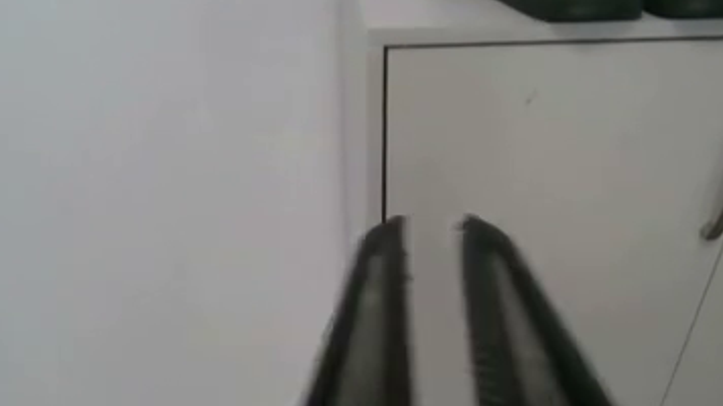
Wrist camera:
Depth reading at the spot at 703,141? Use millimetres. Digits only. 470
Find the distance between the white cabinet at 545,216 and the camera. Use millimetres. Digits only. 487
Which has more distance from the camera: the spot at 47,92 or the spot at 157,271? spot at 157,271
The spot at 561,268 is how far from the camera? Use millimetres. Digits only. 518
